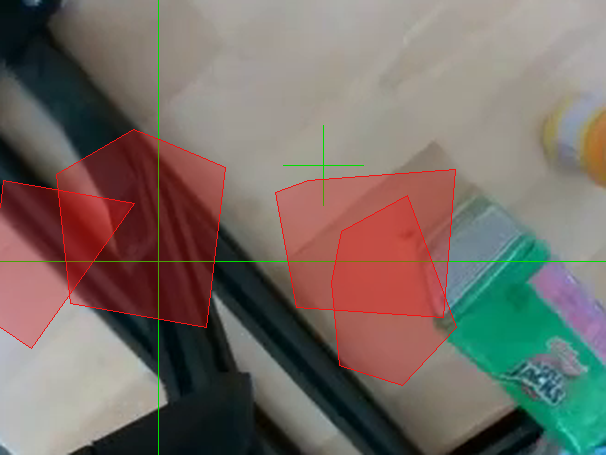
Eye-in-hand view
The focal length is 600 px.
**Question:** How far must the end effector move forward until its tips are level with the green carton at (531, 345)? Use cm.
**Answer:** Close to 7.0 centimeters.

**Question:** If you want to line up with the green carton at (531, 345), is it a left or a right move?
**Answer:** The answer is right.

